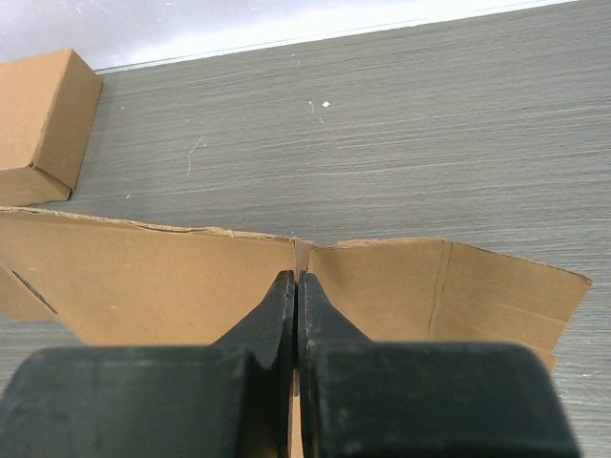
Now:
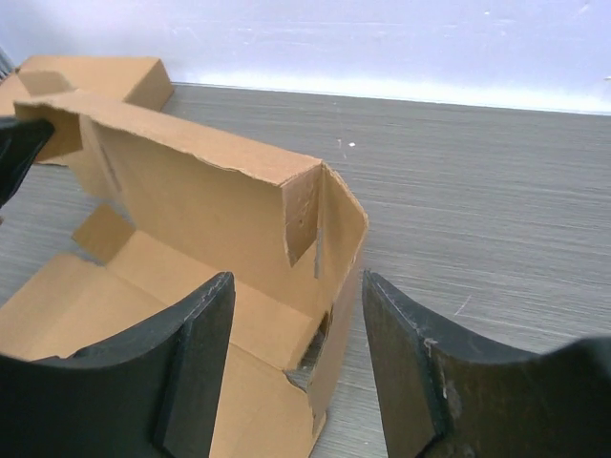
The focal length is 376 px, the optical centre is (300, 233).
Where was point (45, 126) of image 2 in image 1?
moved
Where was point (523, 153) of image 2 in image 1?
[526, 68]
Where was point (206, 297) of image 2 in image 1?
on the gripper
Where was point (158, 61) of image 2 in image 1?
[72, 54]
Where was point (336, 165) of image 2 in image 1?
[315, 135]
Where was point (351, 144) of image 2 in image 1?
[325, 104]
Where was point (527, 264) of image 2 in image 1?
[556, 209]
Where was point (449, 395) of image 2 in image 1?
on the gripper
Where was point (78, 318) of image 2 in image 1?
hidden
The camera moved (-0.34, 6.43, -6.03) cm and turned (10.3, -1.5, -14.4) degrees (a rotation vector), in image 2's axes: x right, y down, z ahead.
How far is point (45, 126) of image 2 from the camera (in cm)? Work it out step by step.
In image 1: it moved, so can't triangulate
Estimated depth ≈ 32.2 cm
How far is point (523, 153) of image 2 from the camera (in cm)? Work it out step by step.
In image 1: (526, 68)
Lens distortion: small
Without the rotation = (526, 68) rotated by (-10.3, 1.5, 14.4) degrees = (553, 200)
Shift in y = 200 − 153 = 47 px
Pixels from centre = 200 − 233 = -33 px
Depth = (focal length × move down − pixels from centre × move ahead) ÷ shift = (376 × 6.43 − (-33) × (-6.03)) ÷ 47 = (2417.68 − 198.99) ÷ 47 = 2218.69 ÷ 47 = 47.2 cm
